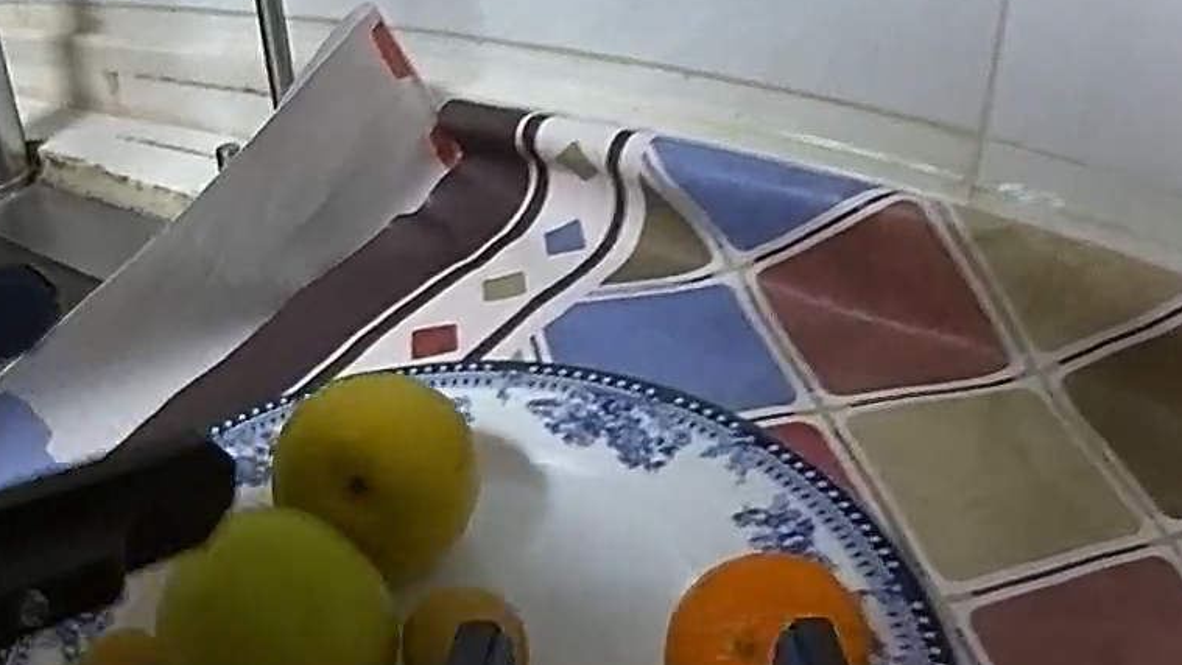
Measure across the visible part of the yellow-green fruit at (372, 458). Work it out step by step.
Actual size ≈ 4.6 cm
Opposite edges: (298, 406), (465, 523)
Size in pixels = sqrt((465 - 298)^2 + (523 - 406)^2) = 204 px
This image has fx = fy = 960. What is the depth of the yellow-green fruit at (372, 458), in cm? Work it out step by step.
Depth = focal length * actual size / size in pixels = 960 * 4.6 / 204 = 21.6 cm
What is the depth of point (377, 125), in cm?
33.4
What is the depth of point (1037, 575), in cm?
22.9
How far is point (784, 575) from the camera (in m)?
0.184
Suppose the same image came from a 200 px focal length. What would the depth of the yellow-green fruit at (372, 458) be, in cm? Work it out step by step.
Depth = focal length * actual size / size in pixels = 200 * 4.6 / 204 = 4.5 cm
